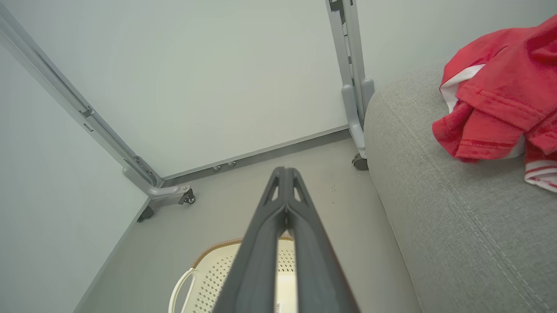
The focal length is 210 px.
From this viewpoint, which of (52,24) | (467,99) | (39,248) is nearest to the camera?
(467,99)

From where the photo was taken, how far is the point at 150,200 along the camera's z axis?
99.1 centimetres

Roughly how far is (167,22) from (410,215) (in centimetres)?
81.2

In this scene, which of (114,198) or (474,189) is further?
(114,198)

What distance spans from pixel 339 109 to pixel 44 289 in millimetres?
1090

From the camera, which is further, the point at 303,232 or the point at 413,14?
the point at 413,14

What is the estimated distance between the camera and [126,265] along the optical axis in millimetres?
825

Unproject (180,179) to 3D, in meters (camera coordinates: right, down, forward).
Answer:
(-0.512, 0.126, 1.125)

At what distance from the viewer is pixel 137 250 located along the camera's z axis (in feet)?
2.853

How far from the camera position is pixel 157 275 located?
73.0 cm

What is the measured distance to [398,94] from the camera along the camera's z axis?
40.2cm

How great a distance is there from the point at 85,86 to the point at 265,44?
714 millimetres

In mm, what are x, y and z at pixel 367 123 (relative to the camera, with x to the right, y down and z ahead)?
(210, -76, 503)

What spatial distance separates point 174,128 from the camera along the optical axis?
0.898 m

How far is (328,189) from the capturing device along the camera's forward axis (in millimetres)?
732

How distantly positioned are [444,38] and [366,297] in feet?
2.511

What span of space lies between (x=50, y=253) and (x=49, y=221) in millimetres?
96

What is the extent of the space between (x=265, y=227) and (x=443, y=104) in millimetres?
366

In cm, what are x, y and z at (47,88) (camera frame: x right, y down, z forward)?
(-79.0, -23.0, 69.5)

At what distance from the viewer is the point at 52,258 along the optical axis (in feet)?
1.998

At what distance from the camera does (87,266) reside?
689 millimetres

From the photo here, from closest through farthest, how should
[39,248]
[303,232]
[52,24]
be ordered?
[303,232] < [39,248] < [52,24]

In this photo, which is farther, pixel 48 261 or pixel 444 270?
pixel 48 261
